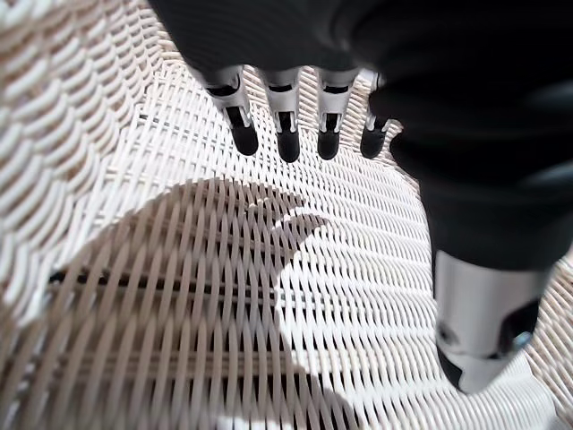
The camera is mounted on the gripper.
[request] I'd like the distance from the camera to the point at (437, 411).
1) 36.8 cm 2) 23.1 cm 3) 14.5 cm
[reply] 3)
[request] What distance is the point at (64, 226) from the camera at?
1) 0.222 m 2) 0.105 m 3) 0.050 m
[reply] 2)
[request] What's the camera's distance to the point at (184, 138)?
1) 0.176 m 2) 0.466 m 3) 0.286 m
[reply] 1)
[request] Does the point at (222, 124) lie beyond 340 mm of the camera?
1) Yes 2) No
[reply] 2)
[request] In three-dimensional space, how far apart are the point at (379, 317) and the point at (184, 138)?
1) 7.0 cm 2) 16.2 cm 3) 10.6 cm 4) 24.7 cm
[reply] 2)
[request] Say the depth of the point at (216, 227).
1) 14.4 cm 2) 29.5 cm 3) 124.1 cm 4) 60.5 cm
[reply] 1)
